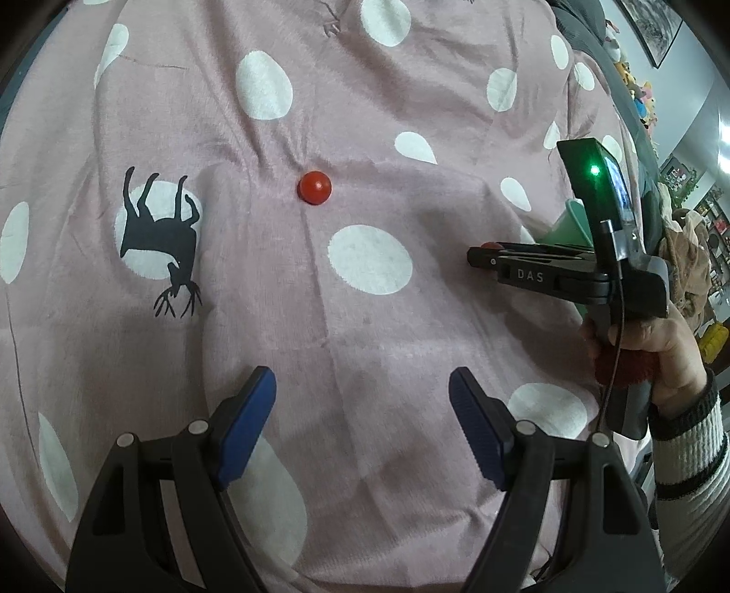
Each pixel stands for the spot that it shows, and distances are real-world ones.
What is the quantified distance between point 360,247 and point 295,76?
181 millimetres

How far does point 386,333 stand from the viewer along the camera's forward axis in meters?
0.180

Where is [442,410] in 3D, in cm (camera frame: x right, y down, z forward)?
(4.7, 6.9, 15.7)

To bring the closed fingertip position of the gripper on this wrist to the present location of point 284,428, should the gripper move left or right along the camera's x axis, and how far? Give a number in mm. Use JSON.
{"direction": "left", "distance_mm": 40}

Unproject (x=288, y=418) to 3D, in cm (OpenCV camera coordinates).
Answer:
(-3.9, 6.1, 12.9)

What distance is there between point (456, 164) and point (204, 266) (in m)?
0.341

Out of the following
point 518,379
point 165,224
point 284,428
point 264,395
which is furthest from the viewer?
point 518,379

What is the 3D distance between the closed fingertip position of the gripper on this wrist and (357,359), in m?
0.033

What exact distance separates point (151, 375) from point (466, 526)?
181 millimetres

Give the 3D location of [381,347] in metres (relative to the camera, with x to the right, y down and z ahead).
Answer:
(0.010, 0.031, 0.173)

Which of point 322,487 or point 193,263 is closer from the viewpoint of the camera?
point 322,487

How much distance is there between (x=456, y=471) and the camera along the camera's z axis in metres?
0.120

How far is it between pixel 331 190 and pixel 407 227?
3.05 inches

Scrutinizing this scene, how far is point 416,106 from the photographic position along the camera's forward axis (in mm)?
273

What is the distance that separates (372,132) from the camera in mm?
262

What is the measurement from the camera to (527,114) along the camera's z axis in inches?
12.84

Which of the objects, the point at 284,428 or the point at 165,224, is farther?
the point at 165,224

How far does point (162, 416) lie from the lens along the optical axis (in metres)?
0.108

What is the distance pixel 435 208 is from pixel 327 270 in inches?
5.79

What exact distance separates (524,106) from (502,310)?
0.351 metres

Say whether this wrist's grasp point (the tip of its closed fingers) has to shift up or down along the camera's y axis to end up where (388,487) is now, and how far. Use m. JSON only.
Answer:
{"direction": "down", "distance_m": 0.058}

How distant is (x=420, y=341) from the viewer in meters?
0.184

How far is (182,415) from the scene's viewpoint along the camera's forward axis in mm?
114

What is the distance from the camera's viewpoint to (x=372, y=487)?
0.114m

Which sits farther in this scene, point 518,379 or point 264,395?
point 518,379

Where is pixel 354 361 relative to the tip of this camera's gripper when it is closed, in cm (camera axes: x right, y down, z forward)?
(-0.6, 0.2, 3.1)

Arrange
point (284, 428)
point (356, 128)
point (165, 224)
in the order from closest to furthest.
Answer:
point (284, 428) → point (165, 224) → point (356, 128)
